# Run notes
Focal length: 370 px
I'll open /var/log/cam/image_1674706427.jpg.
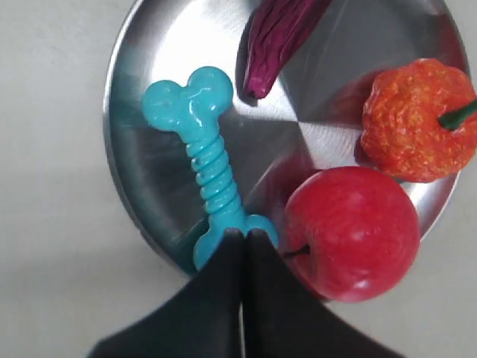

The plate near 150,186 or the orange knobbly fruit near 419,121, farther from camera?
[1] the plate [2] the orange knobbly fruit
1
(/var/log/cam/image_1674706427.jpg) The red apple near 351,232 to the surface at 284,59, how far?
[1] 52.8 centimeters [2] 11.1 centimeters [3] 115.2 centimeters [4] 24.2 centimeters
2
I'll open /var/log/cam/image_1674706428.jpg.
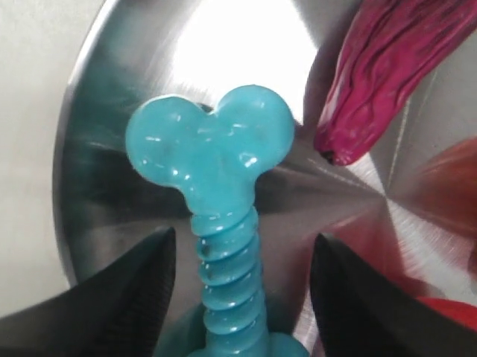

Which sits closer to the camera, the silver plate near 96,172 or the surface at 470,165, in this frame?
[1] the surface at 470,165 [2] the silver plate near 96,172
2
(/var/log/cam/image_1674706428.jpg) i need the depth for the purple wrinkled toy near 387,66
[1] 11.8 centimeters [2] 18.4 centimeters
1
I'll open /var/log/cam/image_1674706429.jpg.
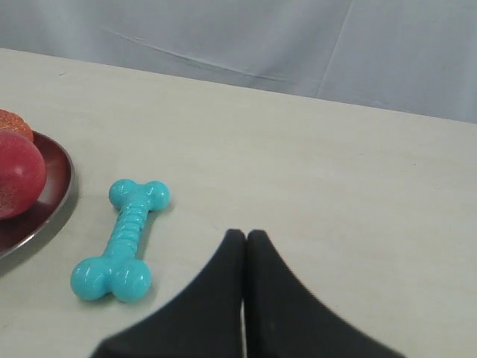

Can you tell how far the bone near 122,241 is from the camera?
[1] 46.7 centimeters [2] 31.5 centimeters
2
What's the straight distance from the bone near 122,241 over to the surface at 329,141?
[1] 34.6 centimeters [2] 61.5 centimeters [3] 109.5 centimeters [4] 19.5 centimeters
1
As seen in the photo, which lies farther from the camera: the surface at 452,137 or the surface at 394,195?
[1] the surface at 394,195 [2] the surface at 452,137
2
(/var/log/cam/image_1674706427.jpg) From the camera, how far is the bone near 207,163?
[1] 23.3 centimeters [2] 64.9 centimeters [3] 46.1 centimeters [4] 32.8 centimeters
1
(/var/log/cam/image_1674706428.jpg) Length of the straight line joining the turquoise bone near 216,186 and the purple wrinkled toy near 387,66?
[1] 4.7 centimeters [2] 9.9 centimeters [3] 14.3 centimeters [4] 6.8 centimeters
4
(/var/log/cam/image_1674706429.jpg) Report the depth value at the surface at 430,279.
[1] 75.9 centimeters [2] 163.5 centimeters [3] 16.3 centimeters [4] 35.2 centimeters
4
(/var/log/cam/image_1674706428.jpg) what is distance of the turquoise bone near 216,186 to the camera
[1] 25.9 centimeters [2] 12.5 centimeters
2
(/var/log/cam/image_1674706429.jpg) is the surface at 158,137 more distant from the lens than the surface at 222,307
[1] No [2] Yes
2
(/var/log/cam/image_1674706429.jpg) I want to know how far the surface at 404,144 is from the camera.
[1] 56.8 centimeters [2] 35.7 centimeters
1
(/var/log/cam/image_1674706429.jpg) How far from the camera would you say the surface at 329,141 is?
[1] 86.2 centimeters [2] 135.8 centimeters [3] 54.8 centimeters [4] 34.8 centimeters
3
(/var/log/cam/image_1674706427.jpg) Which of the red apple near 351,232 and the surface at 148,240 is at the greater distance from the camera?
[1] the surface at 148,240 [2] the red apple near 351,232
1
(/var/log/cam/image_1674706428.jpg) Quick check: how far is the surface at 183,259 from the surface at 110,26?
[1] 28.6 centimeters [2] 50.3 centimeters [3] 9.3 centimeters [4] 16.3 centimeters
3
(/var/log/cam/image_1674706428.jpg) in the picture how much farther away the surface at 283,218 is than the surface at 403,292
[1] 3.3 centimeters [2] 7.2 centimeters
2
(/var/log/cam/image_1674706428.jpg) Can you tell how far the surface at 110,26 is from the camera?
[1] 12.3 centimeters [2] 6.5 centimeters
1
